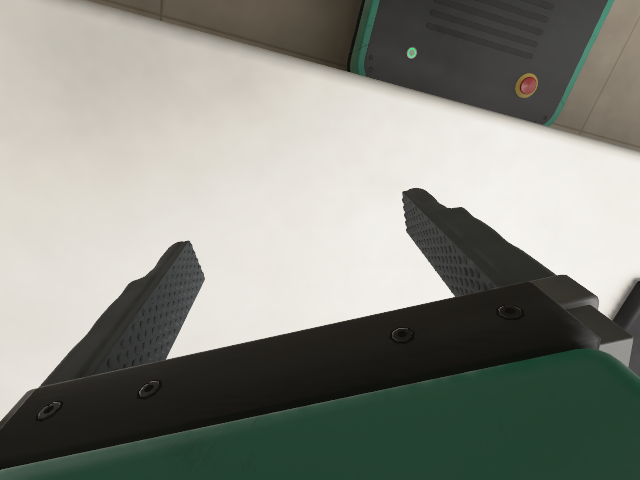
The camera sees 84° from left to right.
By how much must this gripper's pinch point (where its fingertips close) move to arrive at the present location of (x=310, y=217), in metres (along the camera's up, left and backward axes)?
(0.020, -0.001, -0.157)

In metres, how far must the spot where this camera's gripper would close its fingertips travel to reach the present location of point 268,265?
0.182

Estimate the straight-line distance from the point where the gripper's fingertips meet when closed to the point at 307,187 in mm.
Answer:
152

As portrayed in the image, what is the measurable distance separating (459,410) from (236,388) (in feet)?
0.125

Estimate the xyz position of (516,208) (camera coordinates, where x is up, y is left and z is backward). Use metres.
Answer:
(0.031, -0.195, -0.350)

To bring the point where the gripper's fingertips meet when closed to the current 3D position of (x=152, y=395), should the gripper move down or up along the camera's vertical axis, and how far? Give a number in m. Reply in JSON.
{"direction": "down", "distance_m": 0.032}

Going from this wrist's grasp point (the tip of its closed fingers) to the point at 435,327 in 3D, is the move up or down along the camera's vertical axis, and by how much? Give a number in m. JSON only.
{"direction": "down", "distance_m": 0.019}

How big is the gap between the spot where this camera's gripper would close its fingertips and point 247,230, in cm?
17.0

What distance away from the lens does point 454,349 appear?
2.42 inches

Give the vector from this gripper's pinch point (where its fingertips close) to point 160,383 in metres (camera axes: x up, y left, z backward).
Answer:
(-0.030, 0.021, 0.115)

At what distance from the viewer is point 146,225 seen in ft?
1.104

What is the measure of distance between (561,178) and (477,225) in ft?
0.928

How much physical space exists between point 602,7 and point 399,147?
71.5cm

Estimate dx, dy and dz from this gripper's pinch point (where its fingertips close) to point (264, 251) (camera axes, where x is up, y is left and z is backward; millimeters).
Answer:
(-13, 45, -169)

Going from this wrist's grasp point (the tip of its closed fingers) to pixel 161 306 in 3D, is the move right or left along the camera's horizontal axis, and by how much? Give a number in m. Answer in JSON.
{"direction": "left", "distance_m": 0.052}

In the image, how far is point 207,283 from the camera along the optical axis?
365 millimetres

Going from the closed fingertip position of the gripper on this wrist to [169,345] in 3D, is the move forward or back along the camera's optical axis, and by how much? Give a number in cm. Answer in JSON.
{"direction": "back", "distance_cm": 4.7}

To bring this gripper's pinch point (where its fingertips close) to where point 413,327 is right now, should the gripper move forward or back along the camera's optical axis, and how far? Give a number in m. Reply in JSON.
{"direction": "back", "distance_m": 0.117}

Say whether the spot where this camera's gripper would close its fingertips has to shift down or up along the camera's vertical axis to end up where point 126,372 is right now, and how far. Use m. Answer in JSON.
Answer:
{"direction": "down", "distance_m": 0.030}

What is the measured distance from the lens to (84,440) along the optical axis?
0.061m
